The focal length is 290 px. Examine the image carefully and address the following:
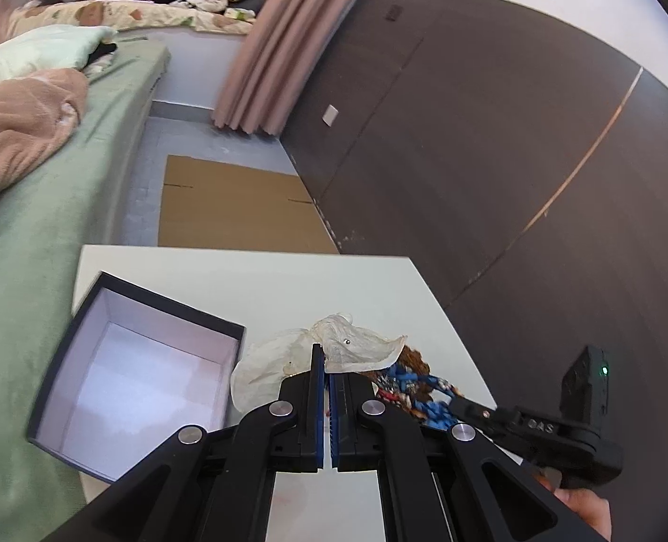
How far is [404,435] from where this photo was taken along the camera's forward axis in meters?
0.07

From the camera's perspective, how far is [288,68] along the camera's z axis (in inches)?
50.55

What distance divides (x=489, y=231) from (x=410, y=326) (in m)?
0.49

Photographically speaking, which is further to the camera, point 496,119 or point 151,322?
point 496,119

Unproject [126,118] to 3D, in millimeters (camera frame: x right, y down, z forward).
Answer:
(-419, -319, 419)

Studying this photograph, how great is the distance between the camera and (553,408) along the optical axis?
49.5 cm

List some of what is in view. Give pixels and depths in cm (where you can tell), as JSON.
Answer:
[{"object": "crumpled white plastic bag", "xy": [355, 348]}, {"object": "open black box", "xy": [170, 305], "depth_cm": 16.1}]

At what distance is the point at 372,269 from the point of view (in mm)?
393

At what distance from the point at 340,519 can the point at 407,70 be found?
1.23 m

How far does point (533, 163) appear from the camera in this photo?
0.57 meters

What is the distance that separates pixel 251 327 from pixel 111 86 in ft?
2.21

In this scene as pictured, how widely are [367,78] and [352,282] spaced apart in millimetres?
1118

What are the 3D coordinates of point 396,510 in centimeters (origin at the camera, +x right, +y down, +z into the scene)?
(1.3, 4.7, 4.2)

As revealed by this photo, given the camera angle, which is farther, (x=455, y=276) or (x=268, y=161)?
(x=268, y=161)

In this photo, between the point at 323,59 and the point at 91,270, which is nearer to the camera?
the point at 91,270

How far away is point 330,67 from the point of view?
4.176 ft

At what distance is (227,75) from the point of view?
1.26 meters

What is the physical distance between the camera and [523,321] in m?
0.60
